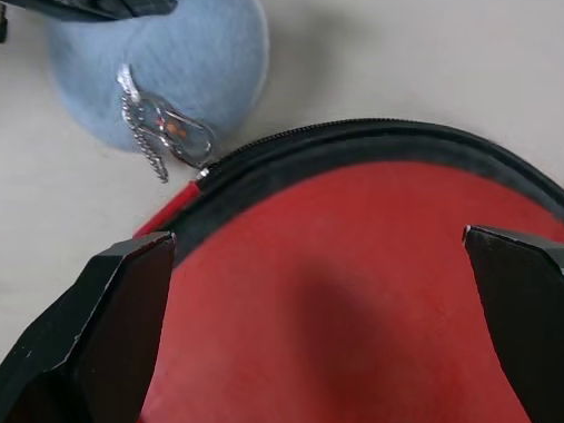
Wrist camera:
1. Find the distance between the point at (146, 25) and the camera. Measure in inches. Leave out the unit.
5.5
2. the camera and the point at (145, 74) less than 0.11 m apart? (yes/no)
No
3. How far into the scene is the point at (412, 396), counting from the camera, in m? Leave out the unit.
0.141
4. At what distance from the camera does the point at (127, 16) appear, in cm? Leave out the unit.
14.5
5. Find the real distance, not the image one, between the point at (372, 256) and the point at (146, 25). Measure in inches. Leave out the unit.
4.3
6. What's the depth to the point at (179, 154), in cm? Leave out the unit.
15.8
